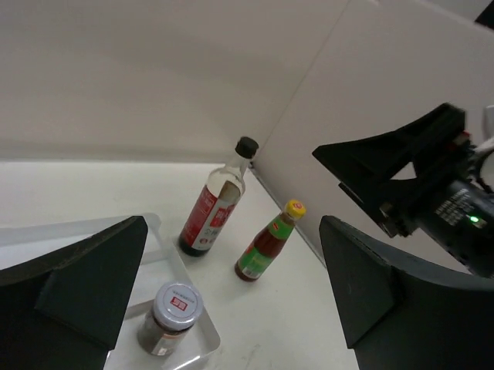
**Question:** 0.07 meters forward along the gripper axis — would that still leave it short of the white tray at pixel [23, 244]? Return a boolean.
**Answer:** True

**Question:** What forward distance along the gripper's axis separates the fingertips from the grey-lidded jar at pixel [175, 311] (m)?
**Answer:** 0.035

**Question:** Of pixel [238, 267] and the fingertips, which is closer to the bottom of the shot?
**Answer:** Pixel [238, 267]

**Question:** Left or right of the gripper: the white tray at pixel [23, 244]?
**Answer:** left

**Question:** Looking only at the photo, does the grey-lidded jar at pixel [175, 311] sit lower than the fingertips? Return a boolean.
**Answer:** True

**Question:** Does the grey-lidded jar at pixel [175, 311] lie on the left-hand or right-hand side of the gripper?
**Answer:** left

